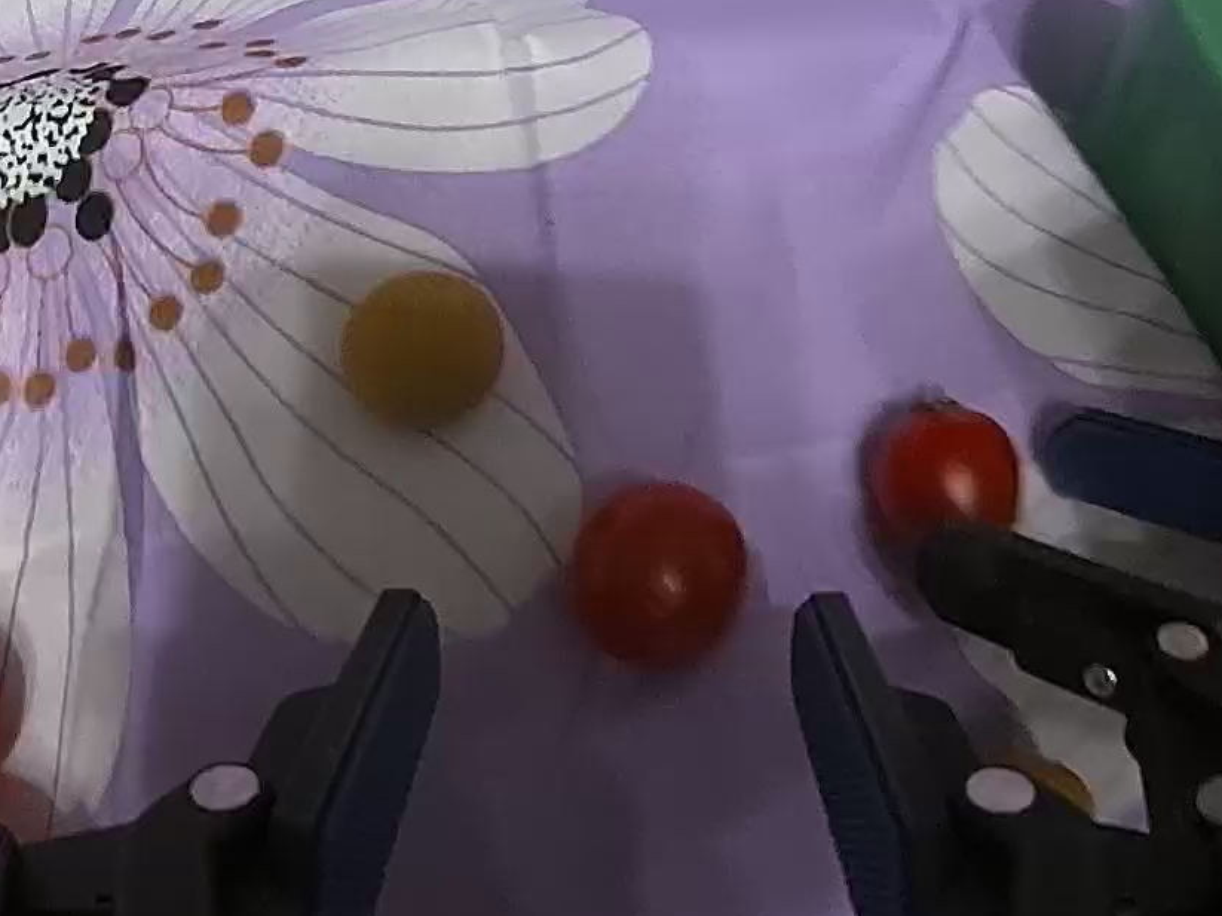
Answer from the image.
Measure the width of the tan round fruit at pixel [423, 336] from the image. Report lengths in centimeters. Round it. I'd say 3 centimeters.
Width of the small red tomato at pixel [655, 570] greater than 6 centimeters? no
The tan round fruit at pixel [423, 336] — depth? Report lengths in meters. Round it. About 0.14 meters from the camera.
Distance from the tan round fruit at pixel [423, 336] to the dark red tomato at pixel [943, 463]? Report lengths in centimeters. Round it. Close to 9 centimeters.
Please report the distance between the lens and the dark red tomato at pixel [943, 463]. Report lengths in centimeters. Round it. 15 centimeters from the camera.
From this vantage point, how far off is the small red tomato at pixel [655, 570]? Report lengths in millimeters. Maybe 128 millimeters.
